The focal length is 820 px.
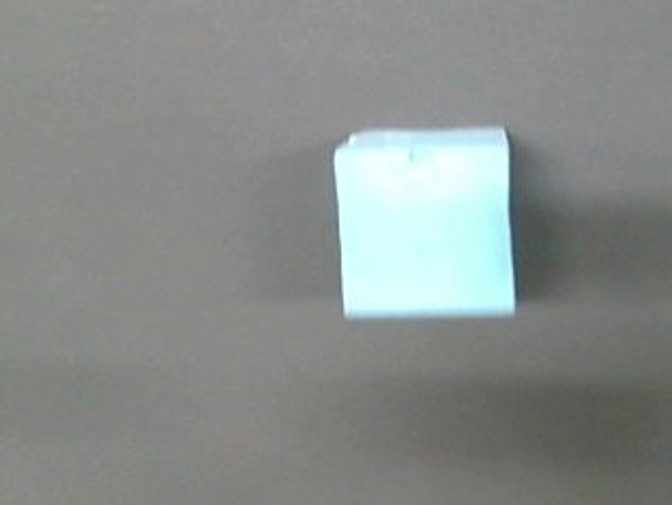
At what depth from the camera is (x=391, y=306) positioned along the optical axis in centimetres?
29.7

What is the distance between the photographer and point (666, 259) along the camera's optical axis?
0.324 meters

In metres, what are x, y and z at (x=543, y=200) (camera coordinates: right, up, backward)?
(0.084, 0.021, -0.327)

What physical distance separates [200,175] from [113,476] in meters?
0.152

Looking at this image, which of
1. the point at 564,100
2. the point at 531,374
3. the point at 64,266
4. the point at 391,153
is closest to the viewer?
the point at 391,153

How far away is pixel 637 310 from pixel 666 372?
0.031m

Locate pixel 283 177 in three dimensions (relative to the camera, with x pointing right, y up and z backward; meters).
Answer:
(-0.021, 0.031, -0.343)

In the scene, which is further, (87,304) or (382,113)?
(87,304)

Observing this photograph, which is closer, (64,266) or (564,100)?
(564,100)

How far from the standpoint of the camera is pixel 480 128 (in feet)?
1.065

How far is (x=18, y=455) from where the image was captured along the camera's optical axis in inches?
15.70

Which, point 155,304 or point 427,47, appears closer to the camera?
point 427,47

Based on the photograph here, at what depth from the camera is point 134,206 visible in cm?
35.8

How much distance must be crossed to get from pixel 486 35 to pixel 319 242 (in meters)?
0.108

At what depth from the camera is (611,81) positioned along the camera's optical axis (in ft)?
1.021

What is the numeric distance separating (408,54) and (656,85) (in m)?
0.097

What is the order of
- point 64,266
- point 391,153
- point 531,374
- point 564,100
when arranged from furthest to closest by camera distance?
point 64,266 → point 531,374 → point 564,100 → point 391,153

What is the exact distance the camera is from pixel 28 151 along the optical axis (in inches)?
14.18

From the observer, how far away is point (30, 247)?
1.218 ft

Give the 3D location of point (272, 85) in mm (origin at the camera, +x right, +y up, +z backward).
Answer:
(-25, 67, -335)

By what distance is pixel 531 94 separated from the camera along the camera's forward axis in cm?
31.8

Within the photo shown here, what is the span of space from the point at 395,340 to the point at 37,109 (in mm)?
178

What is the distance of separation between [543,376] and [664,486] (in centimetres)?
7.5
